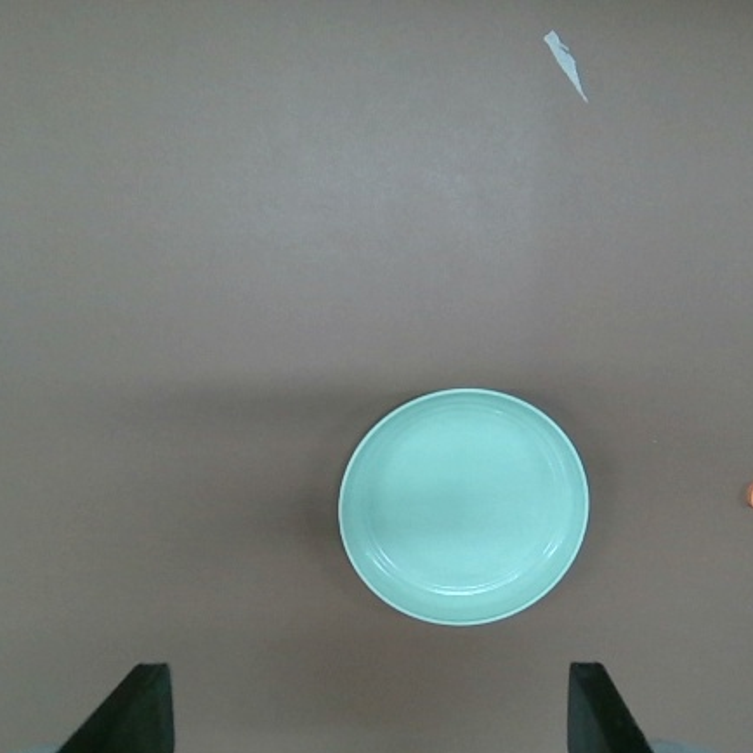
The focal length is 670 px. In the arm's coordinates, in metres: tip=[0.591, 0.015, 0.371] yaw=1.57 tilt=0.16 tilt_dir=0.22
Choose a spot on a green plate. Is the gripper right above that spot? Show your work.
Green plate: pixel (465, 486)
Spot straight below the gripper: (383, 385)
Error right in the picture ≈ 0.064 m
Error up in the picture ≈ -0.084 m
Picture right, in the arm's axes = (cos(yaw), sin(yaw)) = (cos(1.57), sin(1.57)) = (0.001, 1.000)
Picture up, in the arm's axes = (-sin(yaw), cos(yaw)) = (-1.000, 0.001)
Move = error right * picture right + error up * picture up = 0.064 * (0.001, 1.000) + (-0.084) * (-1.000, 0.001) = (0.084, 0.064) m
Target = tip + move = (0.591, 0.015) + (0.084, 0.064) = (0.675, 0.079) m
Length of the move = sqrt(0.084^2 + 0.064^2) = 0.106 m
Lined up (within 0.02 m)? 0.106 >= 0.02, so no
